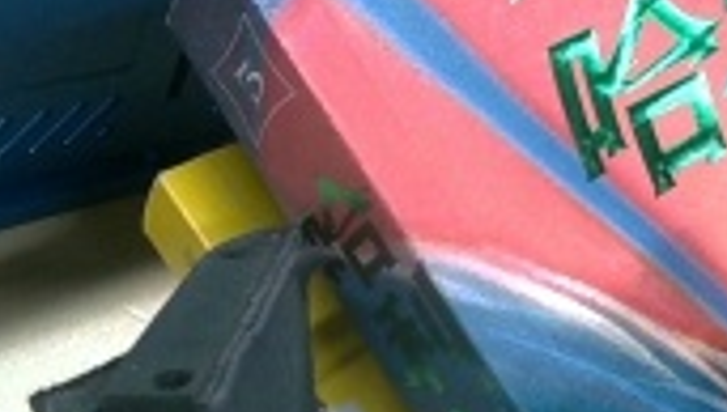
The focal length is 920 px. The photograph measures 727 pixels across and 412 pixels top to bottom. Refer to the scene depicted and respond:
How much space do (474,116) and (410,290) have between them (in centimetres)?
1.9

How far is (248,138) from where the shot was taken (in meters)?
0.105

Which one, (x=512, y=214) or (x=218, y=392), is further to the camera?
(x=512, y=214)

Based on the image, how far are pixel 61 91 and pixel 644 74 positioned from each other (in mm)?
98

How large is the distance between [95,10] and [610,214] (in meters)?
0.088

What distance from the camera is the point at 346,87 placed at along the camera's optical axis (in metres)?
0.094

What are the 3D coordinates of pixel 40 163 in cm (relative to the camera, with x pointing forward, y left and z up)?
(17.1, 5.7, 0.7)

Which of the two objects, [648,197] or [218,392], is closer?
[218,392]

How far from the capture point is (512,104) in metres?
0.097

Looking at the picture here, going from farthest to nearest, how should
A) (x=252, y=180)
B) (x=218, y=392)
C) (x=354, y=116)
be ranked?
(x=252, y=180)
(x=354, y=116)
(x=218, y=392)

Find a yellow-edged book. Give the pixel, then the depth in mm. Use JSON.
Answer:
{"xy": [193, 206], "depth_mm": 108}

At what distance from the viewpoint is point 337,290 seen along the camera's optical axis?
10.4cm

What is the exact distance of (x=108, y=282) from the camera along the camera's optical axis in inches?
6.93

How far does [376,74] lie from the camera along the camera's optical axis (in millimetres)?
95

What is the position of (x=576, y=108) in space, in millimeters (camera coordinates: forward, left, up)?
(98, -23, 11)

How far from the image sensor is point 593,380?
0.300ft

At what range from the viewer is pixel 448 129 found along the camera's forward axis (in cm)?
9.5
